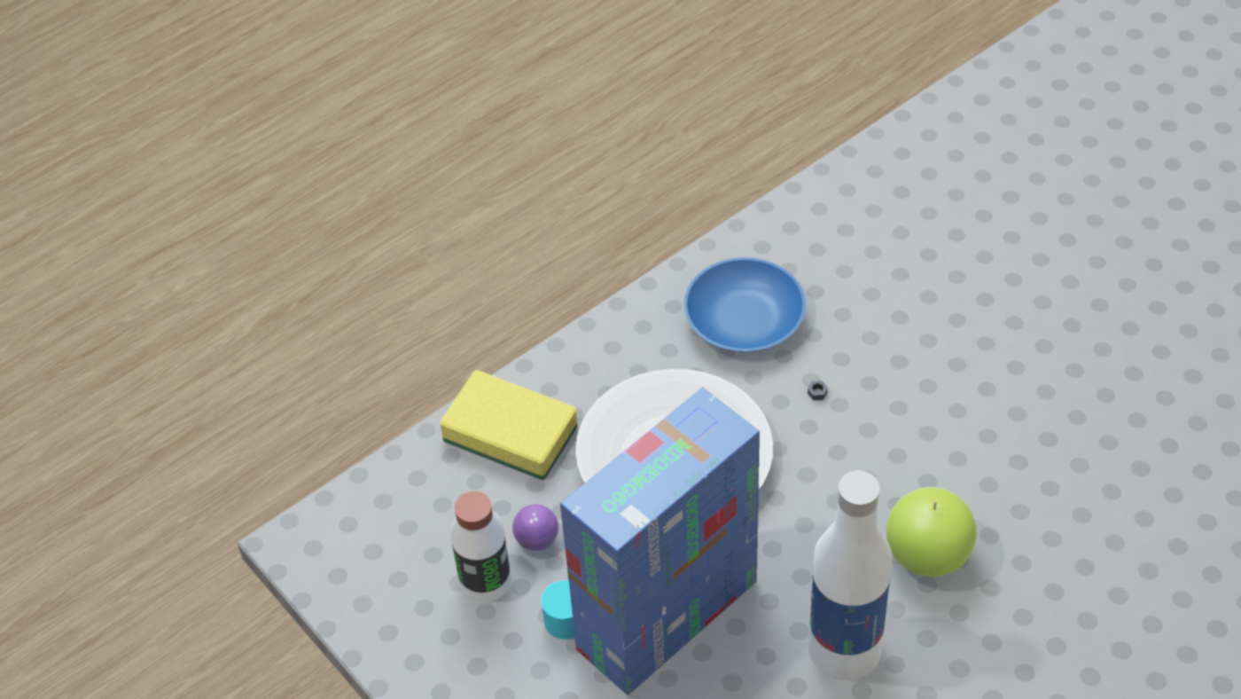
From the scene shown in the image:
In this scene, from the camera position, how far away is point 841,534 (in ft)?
5.131

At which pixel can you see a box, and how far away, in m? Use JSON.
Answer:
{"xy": [663, 538], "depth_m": 1.573}

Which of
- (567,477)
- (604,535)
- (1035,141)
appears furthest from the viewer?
(1035,141)

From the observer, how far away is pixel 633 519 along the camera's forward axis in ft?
5.062

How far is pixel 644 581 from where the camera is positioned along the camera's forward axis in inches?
62.67

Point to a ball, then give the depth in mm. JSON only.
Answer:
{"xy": [535, 527], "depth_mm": 1757}

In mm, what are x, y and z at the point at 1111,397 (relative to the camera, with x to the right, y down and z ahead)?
(438, 43, 1863)

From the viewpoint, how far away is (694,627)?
171.4cm

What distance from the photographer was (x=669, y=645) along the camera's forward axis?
1697 mm

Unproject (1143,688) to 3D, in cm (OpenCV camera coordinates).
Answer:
(42.1, 27.3, 168.0)

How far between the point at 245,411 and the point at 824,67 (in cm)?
102.5

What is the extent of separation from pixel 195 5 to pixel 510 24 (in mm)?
506

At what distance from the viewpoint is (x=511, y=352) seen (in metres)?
2.838

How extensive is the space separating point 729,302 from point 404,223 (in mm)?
1136

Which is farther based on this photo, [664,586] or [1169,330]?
[1169,330]

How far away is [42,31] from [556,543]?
6.038 feet

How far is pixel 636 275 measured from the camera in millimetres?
2915

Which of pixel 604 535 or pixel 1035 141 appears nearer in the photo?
pixel 604 535

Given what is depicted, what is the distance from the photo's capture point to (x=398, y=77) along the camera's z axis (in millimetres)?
3182
